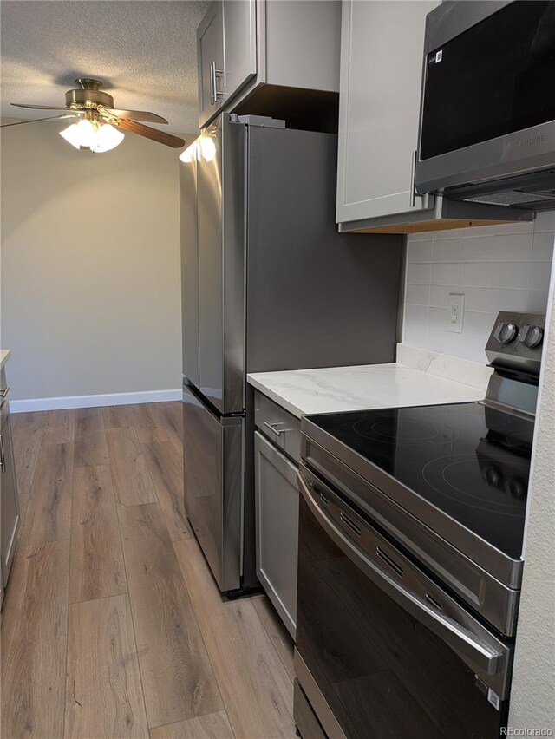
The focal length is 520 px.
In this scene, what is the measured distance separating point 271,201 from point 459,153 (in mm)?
775

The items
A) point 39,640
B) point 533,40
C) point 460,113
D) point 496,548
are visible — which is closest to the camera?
point 496,548

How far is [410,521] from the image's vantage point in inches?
35.0

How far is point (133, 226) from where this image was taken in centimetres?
444

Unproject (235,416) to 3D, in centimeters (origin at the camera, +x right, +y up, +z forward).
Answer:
(-15, -17, 189)

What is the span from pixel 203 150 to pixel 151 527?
175 centimetres

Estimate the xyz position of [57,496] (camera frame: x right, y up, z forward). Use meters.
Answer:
(-1.22, -0.71, 2.91)

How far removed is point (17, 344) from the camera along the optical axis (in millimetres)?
4328

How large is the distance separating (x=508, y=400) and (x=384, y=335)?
0.68 meters

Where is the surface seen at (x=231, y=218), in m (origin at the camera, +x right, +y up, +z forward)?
(-0.15, 0.51, 1.75)

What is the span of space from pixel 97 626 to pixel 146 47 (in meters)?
2.71

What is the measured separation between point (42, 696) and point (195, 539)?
0.98m

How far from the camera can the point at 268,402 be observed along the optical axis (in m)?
1.74

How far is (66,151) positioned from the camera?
4.20 m

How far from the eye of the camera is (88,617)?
1932mm

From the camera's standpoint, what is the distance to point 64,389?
453 cm

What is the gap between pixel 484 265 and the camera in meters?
1.62

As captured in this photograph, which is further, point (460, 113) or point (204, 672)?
point (204, 672)

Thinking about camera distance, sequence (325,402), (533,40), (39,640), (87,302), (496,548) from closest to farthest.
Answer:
(496,548) → (533,40) → (325,402) → (39,640) → (87,302)

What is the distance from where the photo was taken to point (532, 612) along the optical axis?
2.18 feet

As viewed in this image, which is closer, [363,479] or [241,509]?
[363,479]

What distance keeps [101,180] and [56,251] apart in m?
0.68

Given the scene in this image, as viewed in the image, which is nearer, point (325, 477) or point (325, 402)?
point (325, 477)
